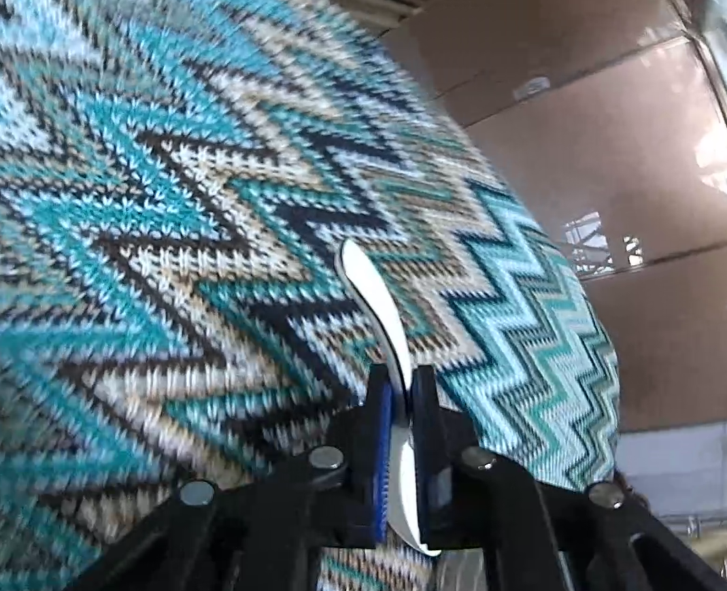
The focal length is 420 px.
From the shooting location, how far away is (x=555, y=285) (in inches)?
11.50

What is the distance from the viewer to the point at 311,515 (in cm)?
6.9

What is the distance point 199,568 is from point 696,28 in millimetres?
979

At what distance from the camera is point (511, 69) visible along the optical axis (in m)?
0.609

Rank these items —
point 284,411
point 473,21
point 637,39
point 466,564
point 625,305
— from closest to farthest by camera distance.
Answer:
point 284,411 → point 466,564 → point 473,21 → point 637,39 → point 625,305

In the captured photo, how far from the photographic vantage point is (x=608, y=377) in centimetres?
36.8

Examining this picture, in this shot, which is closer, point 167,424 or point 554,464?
point 167,424

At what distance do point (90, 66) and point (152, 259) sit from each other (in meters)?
0.073

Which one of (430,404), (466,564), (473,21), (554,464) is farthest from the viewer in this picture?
(473,21)

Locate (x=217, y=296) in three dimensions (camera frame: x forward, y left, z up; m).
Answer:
(0.130, 0.048, -0.001)

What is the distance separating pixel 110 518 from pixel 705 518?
1.058m

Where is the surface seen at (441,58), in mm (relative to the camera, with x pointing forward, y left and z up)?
(494, -100, 321)

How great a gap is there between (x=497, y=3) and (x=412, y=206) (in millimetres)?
351

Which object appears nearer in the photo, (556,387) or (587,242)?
(556,387)

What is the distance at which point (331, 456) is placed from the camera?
8.4 cm

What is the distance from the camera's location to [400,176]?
19.7 cm

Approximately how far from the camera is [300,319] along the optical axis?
0.150 metres

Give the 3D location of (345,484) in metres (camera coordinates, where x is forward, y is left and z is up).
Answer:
(0.079, 0.004, -0.039)

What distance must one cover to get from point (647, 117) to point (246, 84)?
0.862 m

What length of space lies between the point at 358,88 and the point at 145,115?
0.109 m

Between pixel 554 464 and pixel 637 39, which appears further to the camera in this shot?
pixel 637 39

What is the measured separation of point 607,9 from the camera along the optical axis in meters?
0.408

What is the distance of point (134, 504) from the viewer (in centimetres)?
9.9
